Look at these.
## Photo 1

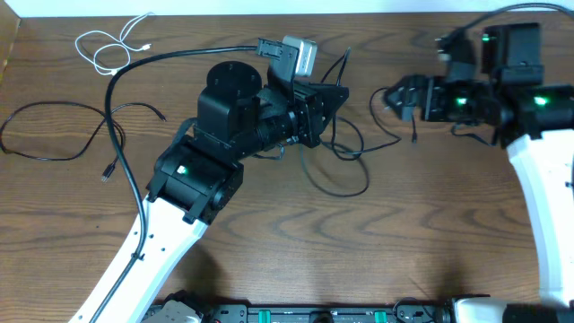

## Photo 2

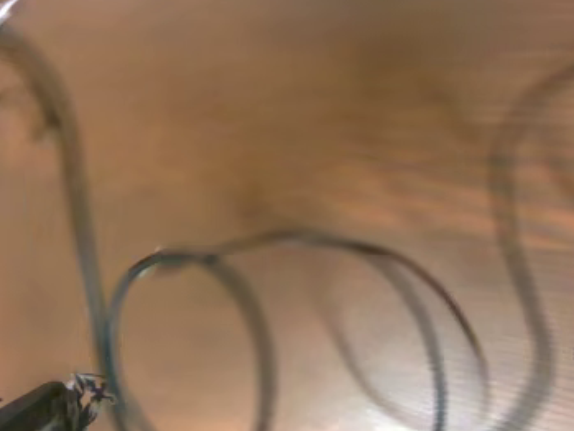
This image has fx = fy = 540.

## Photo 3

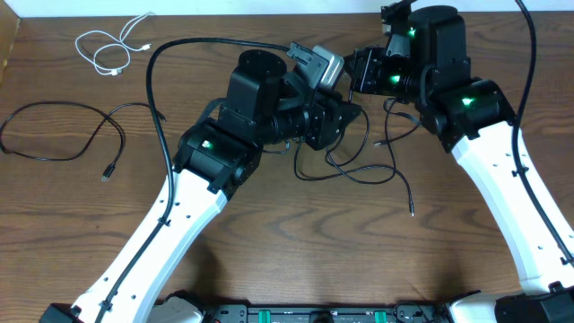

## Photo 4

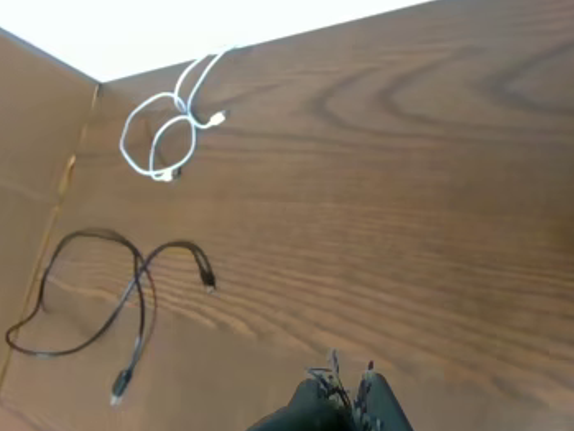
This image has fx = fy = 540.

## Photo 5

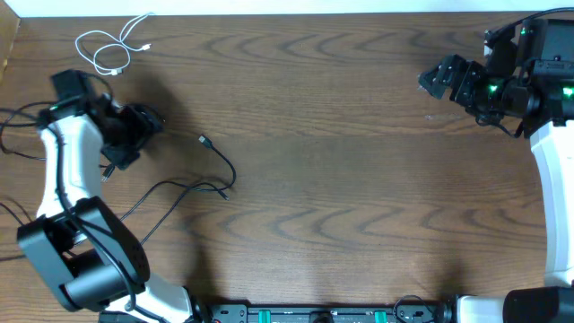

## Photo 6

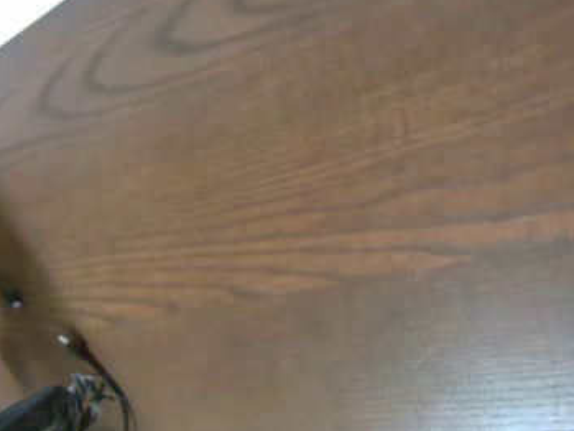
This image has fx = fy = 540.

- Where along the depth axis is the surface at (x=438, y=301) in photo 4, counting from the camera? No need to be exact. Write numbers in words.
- forty-one centimetres
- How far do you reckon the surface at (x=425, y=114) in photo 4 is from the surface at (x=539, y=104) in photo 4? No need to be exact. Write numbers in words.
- ten centimetres
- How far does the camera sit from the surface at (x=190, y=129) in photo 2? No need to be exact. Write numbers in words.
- forty-nine centimetres
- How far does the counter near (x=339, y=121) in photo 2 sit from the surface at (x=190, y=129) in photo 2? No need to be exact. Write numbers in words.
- fifteen centimetres
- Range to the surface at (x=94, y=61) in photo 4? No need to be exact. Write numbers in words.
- eighty-eight centimetres
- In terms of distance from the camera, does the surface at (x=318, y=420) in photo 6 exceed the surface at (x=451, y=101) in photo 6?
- yes
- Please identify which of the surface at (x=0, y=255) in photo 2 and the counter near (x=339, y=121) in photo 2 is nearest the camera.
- the counter near (x=339, y=121) in photo 2
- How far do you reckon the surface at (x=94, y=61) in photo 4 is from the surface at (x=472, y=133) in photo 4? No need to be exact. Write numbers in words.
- sixty-six centimetres
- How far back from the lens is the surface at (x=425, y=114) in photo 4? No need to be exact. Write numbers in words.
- forty-eight centimetres
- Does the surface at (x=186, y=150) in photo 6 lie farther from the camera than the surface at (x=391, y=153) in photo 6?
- yes
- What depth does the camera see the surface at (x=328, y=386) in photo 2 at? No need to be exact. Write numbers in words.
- thirty-nine centimetres
